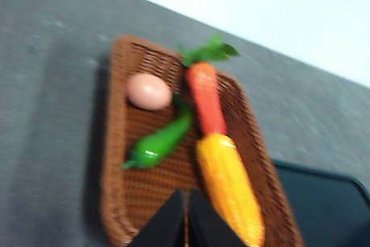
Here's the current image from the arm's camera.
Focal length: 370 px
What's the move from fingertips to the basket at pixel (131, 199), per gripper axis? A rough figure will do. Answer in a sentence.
The gripper-frame move from the fingertips to the basket at pixel (131, 199) is 2 inches left, 5 inches down and 8 inches forward.
